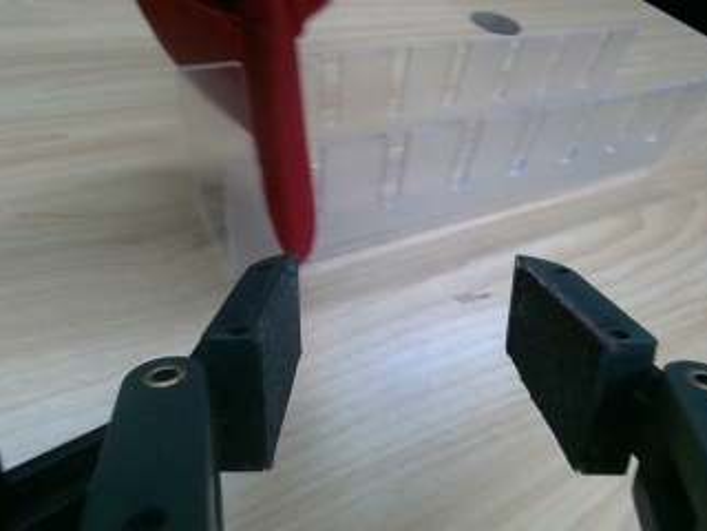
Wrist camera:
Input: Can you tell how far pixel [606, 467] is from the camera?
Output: about 3.1 inches
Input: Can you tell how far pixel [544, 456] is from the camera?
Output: about 8.4 inches
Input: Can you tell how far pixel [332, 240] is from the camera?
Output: about 10.6 inches
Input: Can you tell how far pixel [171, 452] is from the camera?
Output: about 2.2 inches
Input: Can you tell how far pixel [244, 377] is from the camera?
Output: about 3.0 inches
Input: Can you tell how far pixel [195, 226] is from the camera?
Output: about 11.3 inches
